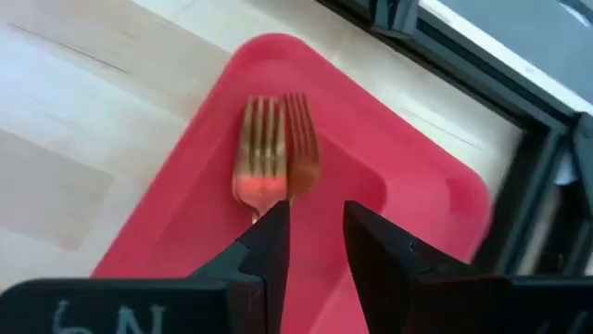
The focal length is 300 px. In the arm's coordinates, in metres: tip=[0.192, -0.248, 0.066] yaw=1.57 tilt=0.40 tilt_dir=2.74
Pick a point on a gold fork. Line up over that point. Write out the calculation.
Gold fork: pixel (260, 182)
Spot straight below the gripper: (292, 197)
Gap right in the picture ≈ -0.020 m
Gap up in the picture ≈ 0.011 m
Picture right, in the arm's axes = (cos(yaw), sin(yaw)) = (cos(1.57), sin(1.57)) = (0.001, 1.000)
Picture up, in the arm's axes = (-sin(yaw), cos(yaw)) = (-1.000, 0.001)
Move = gap right × picture right + gap up × picture up = -0.020 × (0.001, 1.000) + 0.011 × (-1.000, 0.001) = (-0.011, -0.020) m
New position = tip + move = (0.192, -0.248) + (-0.011, -0.020) = (0.181, -0.268) m
Distance to move = √((-0.011)² + (-0.020)²) = 0.023 m
Lined up to begin with (within 0.02 m)? 0.023 ≥ 0.02, so no
